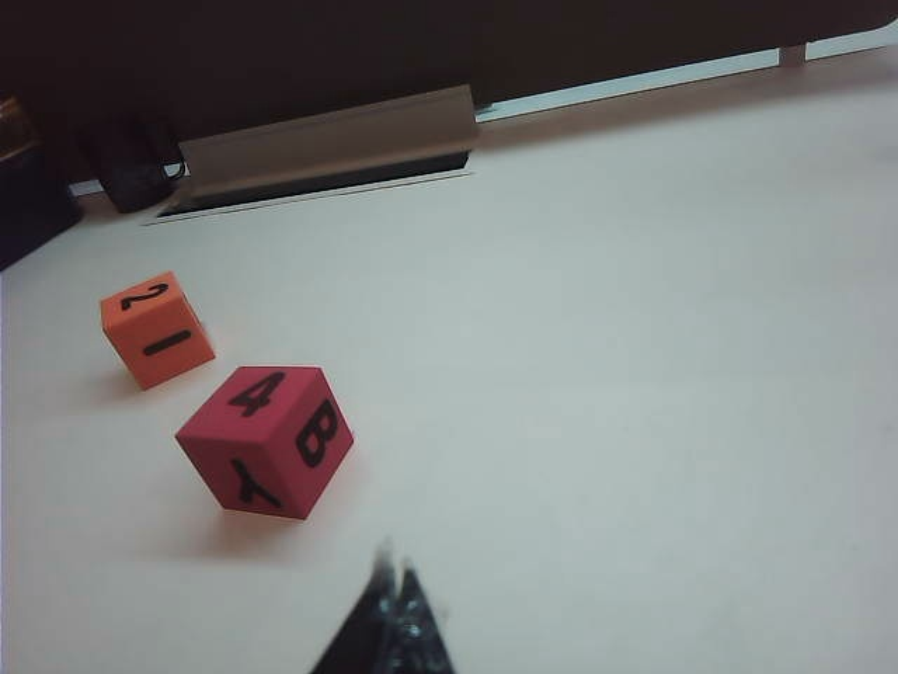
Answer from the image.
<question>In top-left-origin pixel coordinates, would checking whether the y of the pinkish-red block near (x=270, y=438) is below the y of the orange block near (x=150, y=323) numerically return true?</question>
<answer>no</answer>
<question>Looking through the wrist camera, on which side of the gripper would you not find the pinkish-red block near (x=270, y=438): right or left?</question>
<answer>right</answer>
